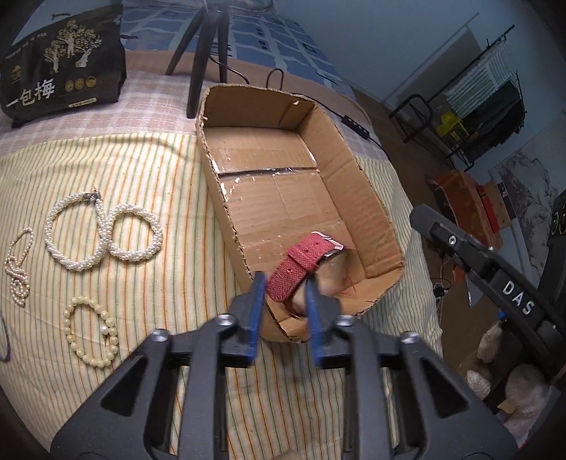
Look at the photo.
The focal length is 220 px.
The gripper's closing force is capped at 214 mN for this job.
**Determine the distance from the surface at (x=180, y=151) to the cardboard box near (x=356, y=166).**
211 mm

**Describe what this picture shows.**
A robot gripper reaches toward a red strap in an open cardboard box on a striped cloth, with beaded jewelry lying to the left.

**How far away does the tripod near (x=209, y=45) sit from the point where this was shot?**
196 mm

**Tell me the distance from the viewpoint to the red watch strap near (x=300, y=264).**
111 mm

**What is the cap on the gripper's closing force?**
214 mN

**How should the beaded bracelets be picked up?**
Gently, without pulling on the string.

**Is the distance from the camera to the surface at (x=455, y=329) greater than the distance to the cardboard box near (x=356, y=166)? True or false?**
True

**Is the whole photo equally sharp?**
No, the gripper fingers close to the camera look blurry while the things beyond them are clearer.

